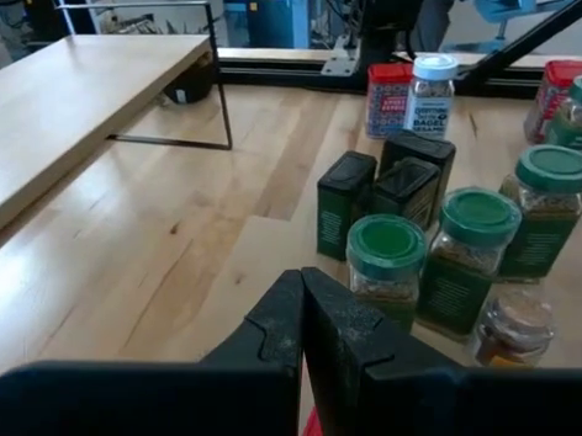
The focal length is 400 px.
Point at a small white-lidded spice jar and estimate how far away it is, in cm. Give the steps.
Location: (435, 67)
Edges: (410, 91), (451, 98)
Size in pixels = √((451 - 410)² + (98 - 91)²) = 42 px
Real size ≈ 4.4 cm
Depth = focal length × real size / size in pixels = 400 × 4.4 / 42 = 41.9 cm
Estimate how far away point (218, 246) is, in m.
0.394
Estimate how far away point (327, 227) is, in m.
0.346
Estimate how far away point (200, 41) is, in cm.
42.6
